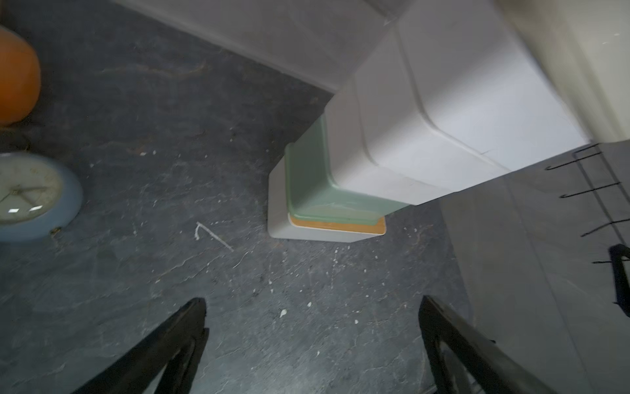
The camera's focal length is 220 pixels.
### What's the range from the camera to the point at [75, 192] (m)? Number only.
0.254

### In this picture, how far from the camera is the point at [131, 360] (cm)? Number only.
6.5

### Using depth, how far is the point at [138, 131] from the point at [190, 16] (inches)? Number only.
10.9

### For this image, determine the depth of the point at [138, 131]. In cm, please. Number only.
34.0

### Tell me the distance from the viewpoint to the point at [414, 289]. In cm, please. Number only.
55.1

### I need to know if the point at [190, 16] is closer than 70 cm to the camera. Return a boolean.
True

